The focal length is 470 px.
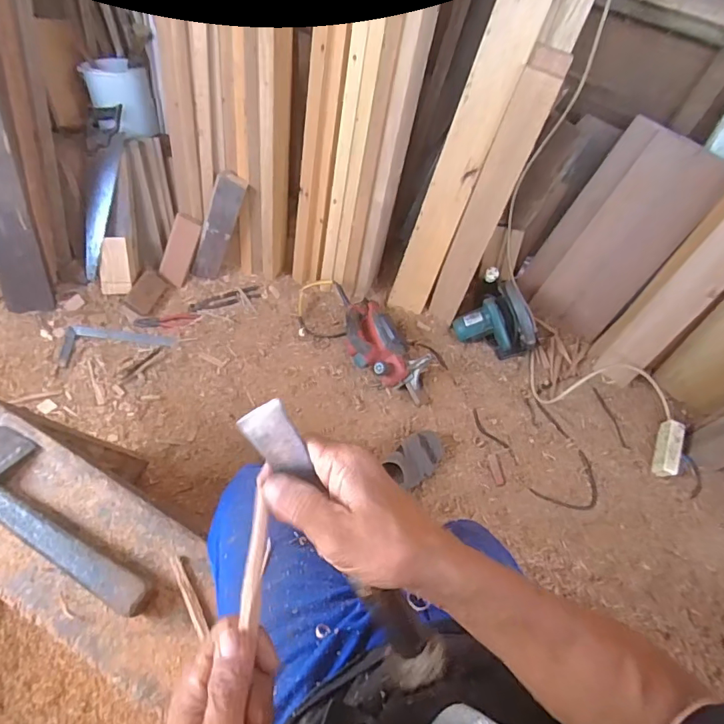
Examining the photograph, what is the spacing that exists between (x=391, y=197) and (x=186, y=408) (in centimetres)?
80.6

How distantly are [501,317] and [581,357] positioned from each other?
0.949ft

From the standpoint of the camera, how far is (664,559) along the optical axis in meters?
1.199

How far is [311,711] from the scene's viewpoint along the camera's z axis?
1.377 feet

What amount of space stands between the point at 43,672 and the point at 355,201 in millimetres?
1235

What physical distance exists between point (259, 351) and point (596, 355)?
97.9cm

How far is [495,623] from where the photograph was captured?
0.312 metres

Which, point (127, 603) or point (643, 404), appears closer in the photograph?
point (127, 603)

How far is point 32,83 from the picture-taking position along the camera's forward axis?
115.5 centimetres

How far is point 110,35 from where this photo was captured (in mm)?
1374

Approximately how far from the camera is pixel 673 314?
111.3 cm

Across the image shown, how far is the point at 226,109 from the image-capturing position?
1143 millimetres

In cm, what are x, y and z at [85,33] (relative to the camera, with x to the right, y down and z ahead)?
(-79.9, -95.1, 135.4)

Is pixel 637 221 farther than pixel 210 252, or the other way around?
pixel 210 252

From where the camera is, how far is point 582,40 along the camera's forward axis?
1078mm

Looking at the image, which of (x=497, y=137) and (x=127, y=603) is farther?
(x=497, y=137)

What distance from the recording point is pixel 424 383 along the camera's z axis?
1.361m

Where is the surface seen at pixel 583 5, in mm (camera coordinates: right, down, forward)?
(432, -696, 914)

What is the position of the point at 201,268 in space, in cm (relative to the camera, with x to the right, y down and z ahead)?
(-49.6, -28.9, 144.3)

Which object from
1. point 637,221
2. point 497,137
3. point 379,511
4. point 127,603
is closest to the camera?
point 379,511

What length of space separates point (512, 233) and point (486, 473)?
70.5cm

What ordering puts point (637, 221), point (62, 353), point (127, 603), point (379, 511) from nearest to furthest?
point (379, 511) < point (127, 603) < point (637, 221) < point (62, 353)

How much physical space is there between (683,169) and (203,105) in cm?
114.4
